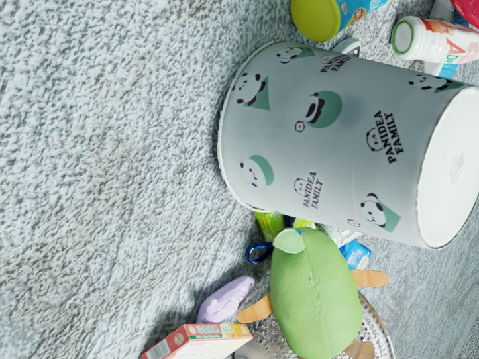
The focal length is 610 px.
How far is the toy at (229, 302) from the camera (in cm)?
85.0
